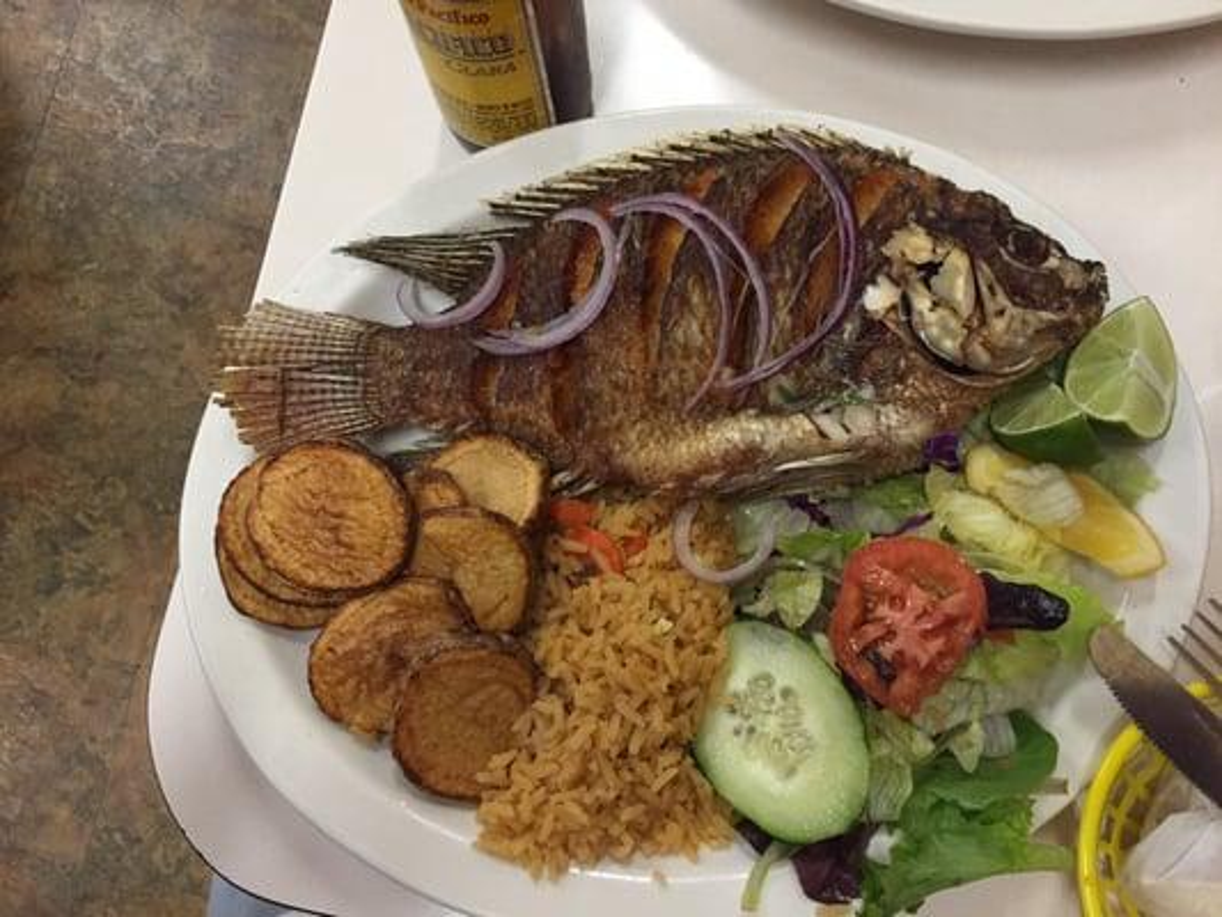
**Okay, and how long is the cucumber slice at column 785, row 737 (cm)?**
approximately 7 cm

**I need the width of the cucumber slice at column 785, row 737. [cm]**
approximately 5 cm

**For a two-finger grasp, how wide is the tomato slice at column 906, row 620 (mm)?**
approximately 52 mm

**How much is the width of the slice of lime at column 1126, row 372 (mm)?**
approximately 34 mm

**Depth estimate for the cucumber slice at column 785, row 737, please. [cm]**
approximately 60 cm

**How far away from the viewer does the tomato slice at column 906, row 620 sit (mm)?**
approximately 599 mm

